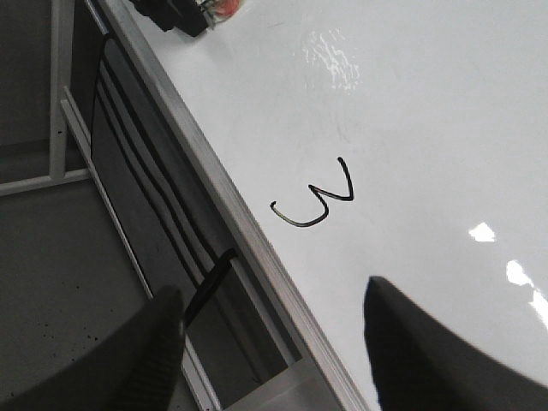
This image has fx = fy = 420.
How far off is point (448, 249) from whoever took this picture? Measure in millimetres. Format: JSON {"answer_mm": 317}
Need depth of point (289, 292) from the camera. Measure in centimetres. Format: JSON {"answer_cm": 37.0}
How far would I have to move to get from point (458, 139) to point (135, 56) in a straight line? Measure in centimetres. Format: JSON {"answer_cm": 36.3}
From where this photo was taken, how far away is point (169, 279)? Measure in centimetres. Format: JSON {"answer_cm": 64.7}
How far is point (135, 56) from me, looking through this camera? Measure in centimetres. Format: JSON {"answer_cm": 48.7}
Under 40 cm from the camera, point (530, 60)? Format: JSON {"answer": true}
